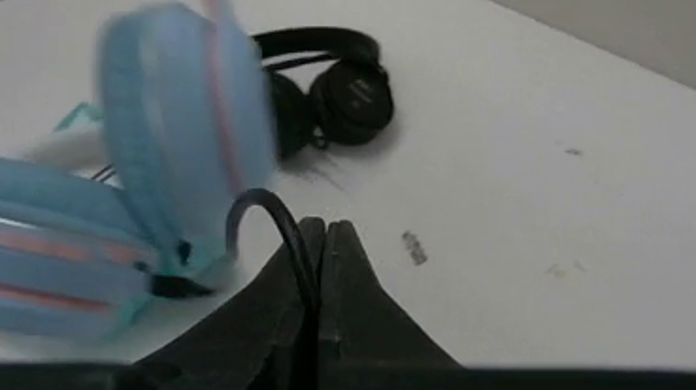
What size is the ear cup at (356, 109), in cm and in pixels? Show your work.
Real size ≈ 6.8 cm
Edge pixels: (340, 63), (367, 141)
Size in the image = sqrt((367 - 340)^2 + (141 - 63)^2) = 83 px
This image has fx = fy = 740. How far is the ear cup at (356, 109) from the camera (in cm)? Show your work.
Depth = focal length * real size / size in the image = 740 * 6.8 / 83 = 60.6 cm
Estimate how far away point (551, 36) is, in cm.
72.1
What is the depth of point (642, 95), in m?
0.65
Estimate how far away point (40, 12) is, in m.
0.77
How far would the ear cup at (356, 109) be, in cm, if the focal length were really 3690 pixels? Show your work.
Depth = focal length * real size / size in the image = 3690 * 6.8 / 83 = 302.3 cm
